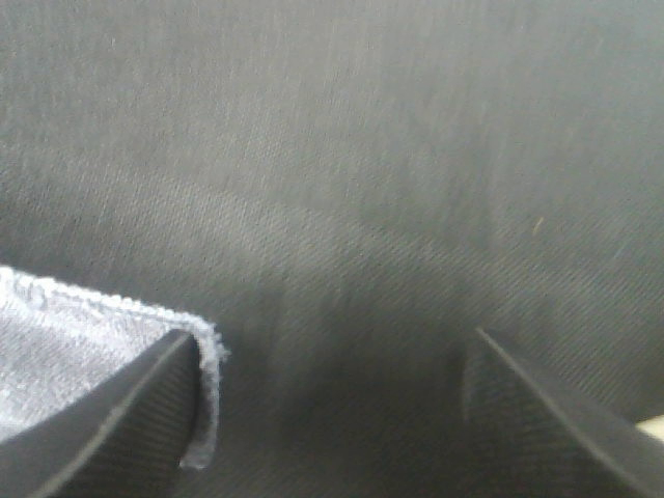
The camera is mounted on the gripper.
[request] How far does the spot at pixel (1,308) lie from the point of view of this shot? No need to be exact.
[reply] Approx. 133 millimetres.
